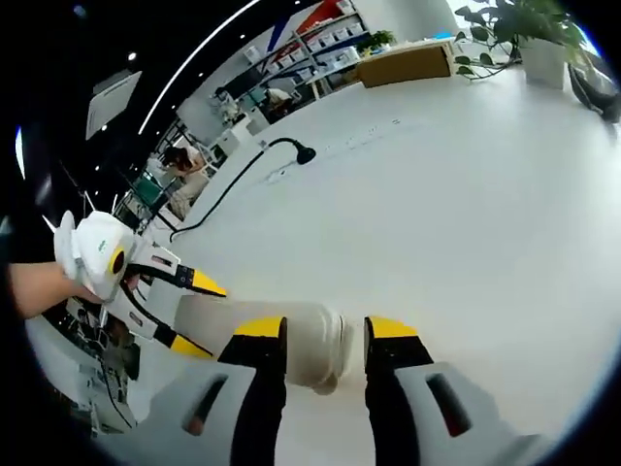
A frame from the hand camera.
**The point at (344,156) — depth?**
0.30 m

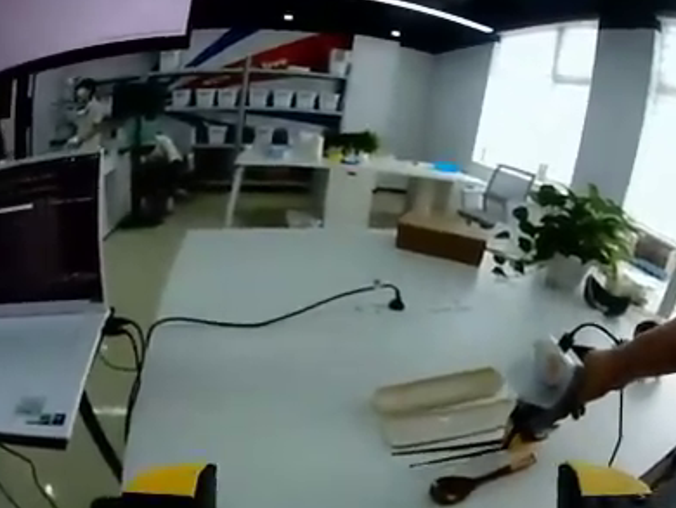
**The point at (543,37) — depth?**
3.14 m

